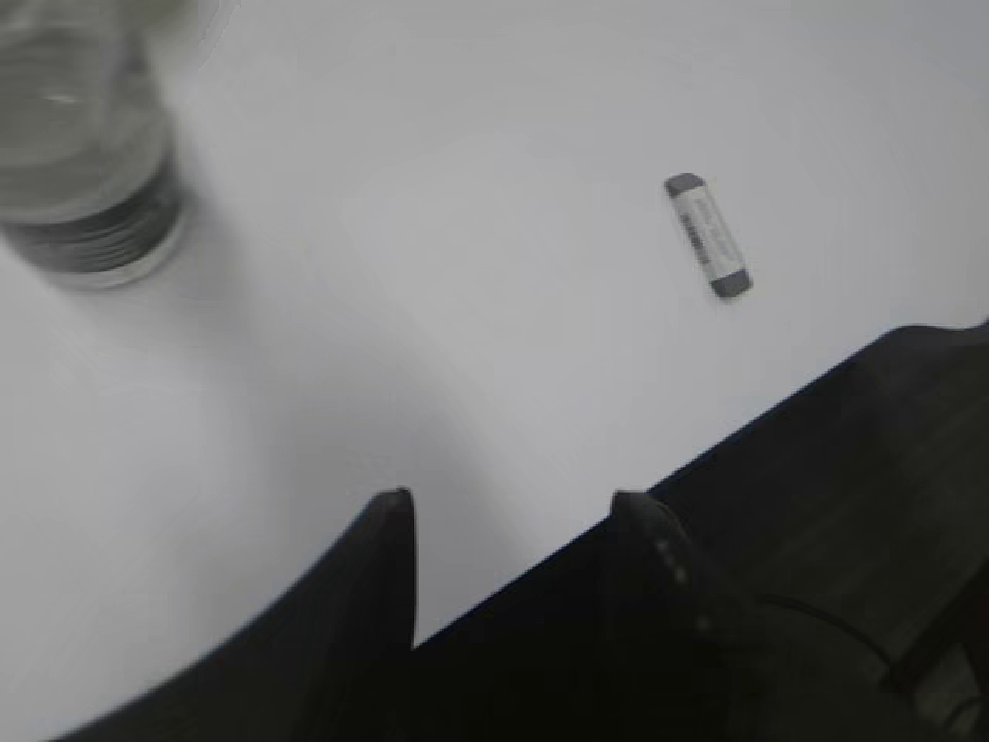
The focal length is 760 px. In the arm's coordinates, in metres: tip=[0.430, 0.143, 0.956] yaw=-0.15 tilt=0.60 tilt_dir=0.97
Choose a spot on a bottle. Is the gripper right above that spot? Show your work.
Bottle: pixel (90, 197)
Going straight down, the gripper lands at: (365, 497)
Offset right in the picture ≈ -0.088 m
Offset up in the picture ≈ 0.084 m
Picture right, in the arm's axes = (cos(yaw), sin(yaw)) = (cos(-0.15), sin(-0.15)) = (0.989, -0.149)
Picture up, in the arm's axes = (-sin(yaw), cos(yaw)) = (0.149, 0.989)
Move = offset right × picture right + offset up × picture up = -0.088 × (0.989, -0.149) + 0.084 × (0.149, 0.989) = (-0.075, 0.096) m
Goal = tip + move = (0.430, 0.143) + (-0.075, 0.096) = (0.355, 0.239) m
Distance to move = √((-0.075)² + 0.096²) = 0.122 m
Lined up (within 0.02 m)? 0.122 ≥ 0.02, so no
